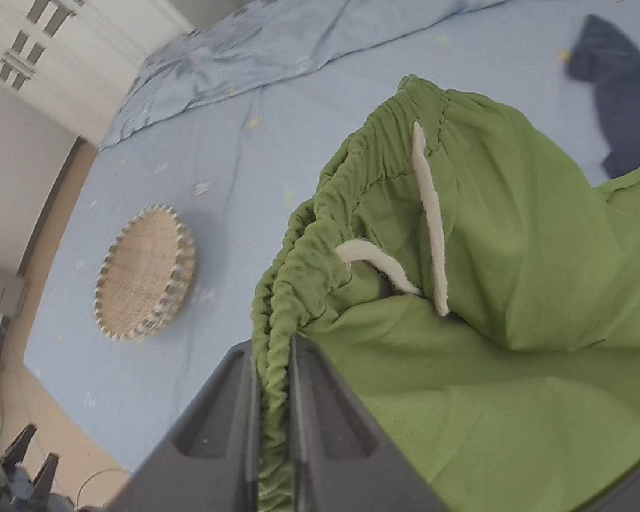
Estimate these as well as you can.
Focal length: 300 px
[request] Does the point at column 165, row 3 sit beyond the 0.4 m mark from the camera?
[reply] Yes
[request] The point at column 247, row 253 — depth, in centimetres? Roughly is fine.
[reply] 51 cm from the camera.
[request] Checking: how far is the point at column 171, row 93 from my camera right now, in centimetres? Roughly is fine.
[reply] Roughly 77 cm.
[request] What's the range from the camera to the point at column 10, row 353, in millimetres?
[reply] Looks like 1965 mm.
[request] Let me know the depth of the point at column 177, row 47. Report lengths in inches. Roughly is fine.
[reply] About 36 in from the camera.
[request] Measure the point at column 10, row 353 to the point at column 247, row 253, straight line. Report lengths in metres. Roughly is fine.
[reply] roughly 3.29 m
